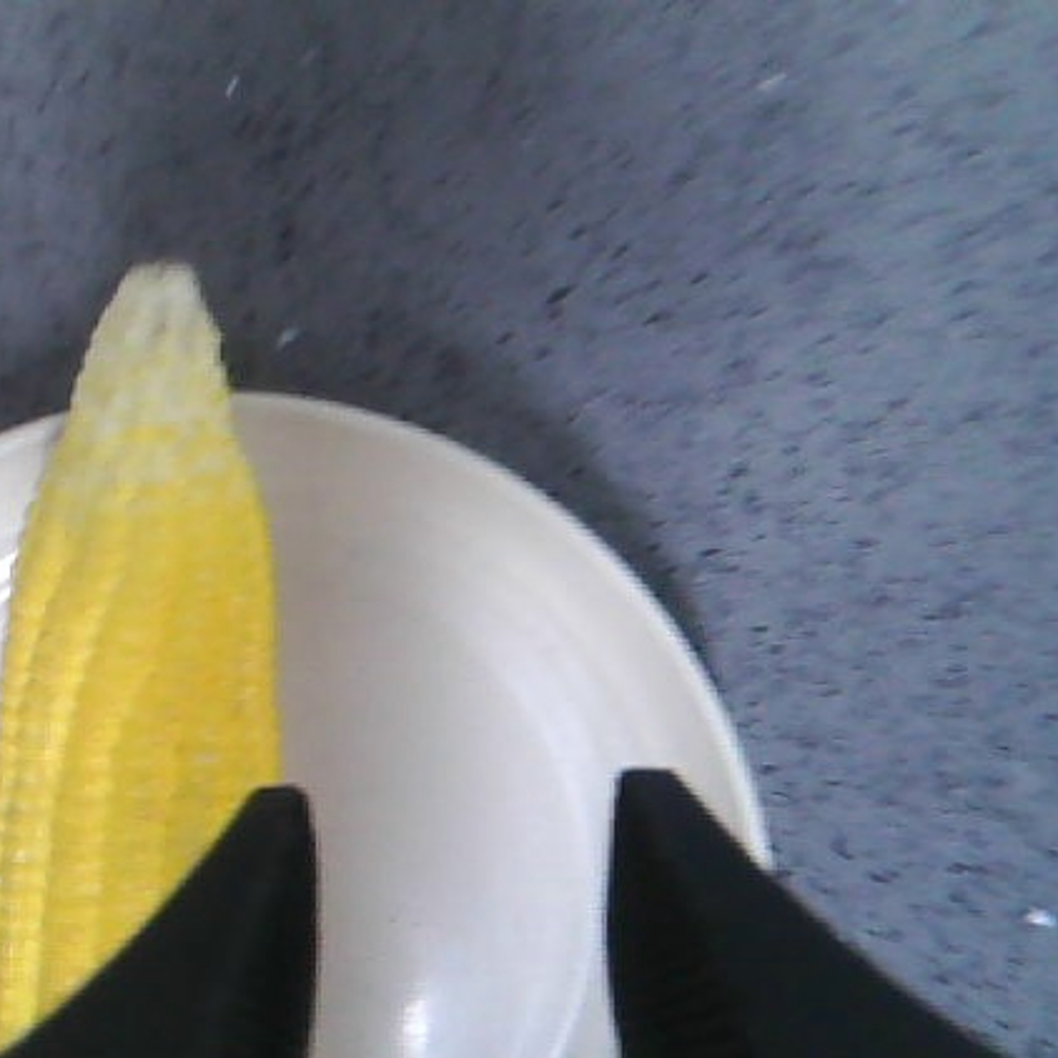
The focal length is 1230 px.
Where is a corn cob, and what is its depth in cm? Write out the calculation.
Location: (139, 728)
Endpoints: (5, 657), (272, 691)
Size in pixels = sqrt((272 - 5)^2 + (691 - 657)^2) = 269 px
True size ≈ 4.2 cm
Distance from the camera = focal length * true size / size in pixels = 1230 * 4.2 / 269 = 19.2 cm
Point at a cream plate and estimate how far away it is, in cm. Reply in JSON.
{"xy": [477, 663], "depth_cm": 22.5}
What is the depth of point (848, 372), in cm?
23.5
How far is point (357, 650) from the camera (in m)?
0.23
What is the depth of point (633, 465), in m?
0.23
